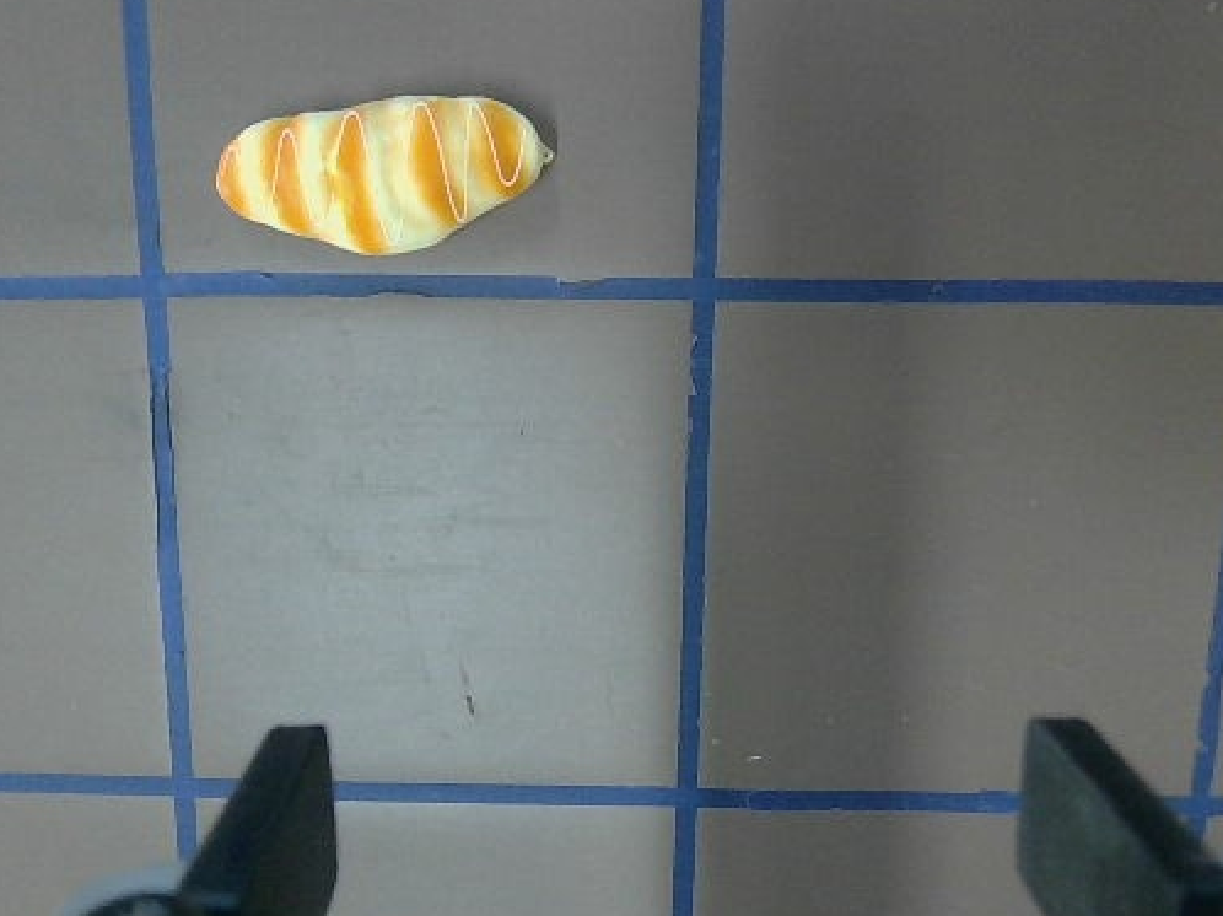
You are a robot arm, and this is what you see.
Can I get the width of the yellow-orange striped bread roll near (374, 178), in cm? 6.0 cm
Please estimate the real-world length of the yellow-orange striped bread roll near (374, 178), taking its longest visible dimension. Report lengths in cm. 13.3 cm
